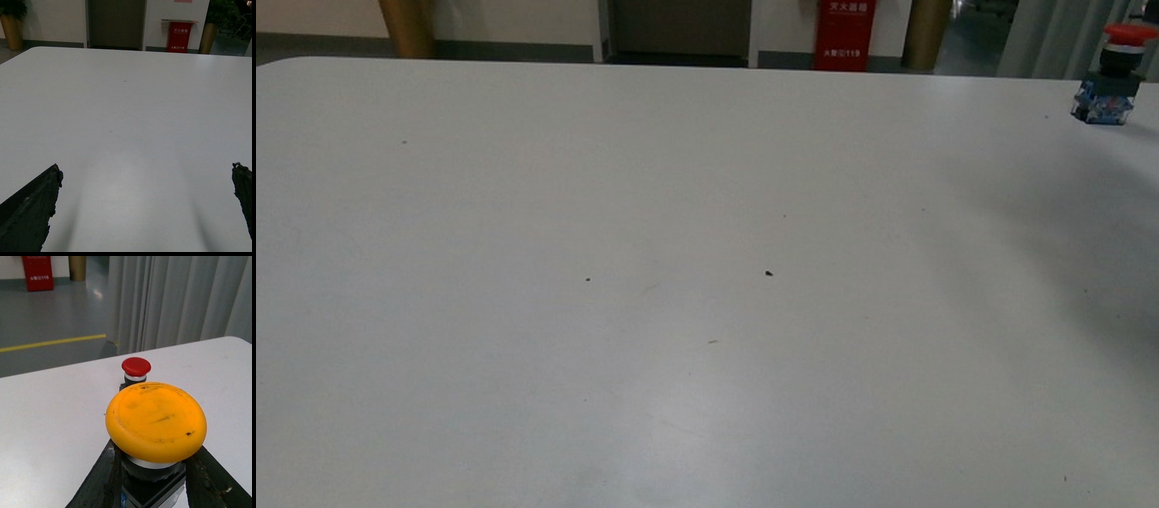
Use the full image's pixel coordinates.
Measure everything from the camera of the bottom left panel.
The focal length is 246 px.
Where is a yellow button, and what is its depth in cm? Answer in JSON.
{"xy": [155, 421], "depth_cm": 8.4}
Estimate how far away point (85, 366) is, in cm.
44.9
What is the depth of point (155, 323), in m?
1.397
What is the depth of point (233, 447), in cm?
32.7
